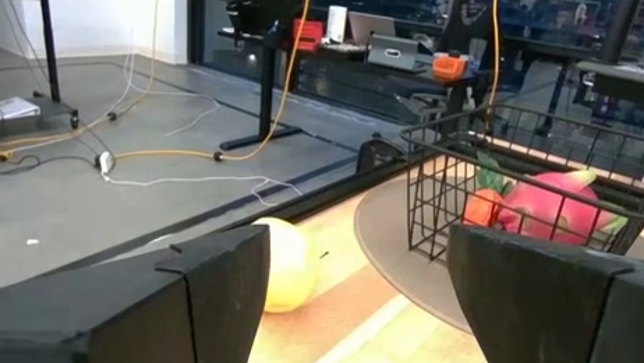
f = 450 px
How far back from the lens is the spot at (x=96, y=115) (meters)? Tell me briefly. The camera is separated from the spot at (x=96, y=115) by 3.43 meters.
How far back from the lens is the spot at (x=509, y=352) (meters)? Tell me briefly. The camera is separated from the spot at (x=509, y=352) by 0.09 meters.
How far back from the lens is the spot at (x=241, y=92) (meters)? Tell me briefly. The camera is separated from the spot at (x=241, y=92) by 4.45 meters.
How far back from the lens is the spot at (x=48, y=87) (meters)? Tell me briefly. The camera is separated from the spot at (x=48, y=87) by 3.74 meters.
How far back from the lens is the spot at (x=215, y=141) (meters)? Tell me briefly. The camera is separated from the spot at (x=215, y=141) by 3.20 meters.
How far back from the lens is the spot at (x=488, y=312) (meters)? Tell me briefly. The camera is separated from the spot at (x=488, y=312) by 0.09 meters.
